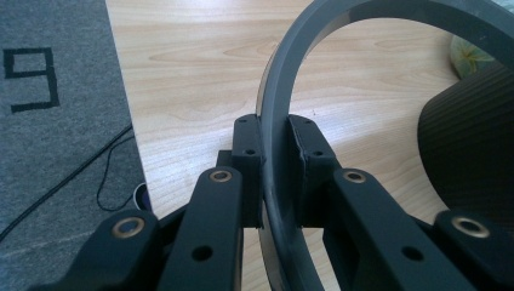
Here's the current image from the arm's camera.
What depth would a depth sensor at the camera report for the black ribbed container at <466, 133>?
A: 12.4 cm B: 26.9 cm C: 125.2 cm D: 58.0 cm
B
